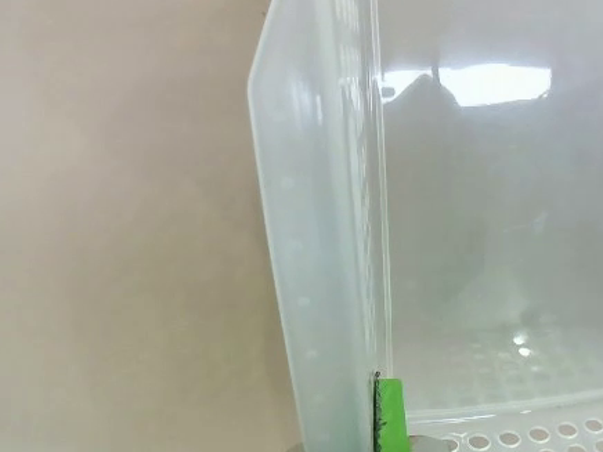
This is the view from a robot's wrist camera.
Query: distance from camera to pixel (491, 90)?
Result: It's about 16.2 cm away.
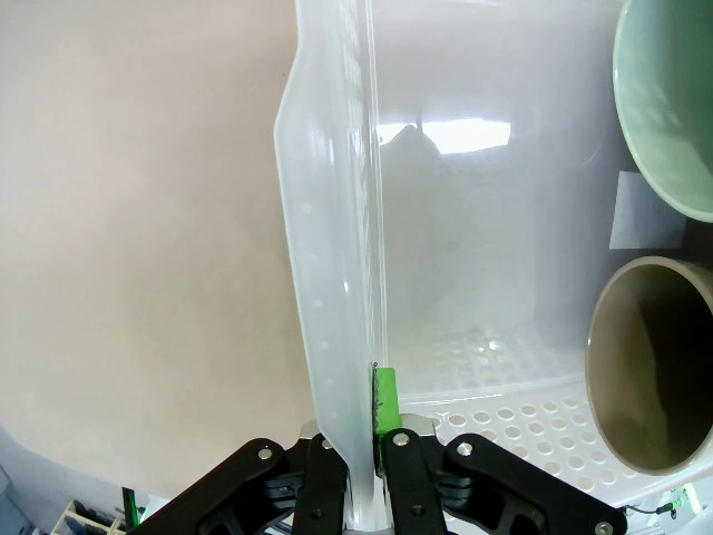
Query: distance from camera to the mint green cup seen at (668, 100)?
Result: It's about 13.6 cm away.
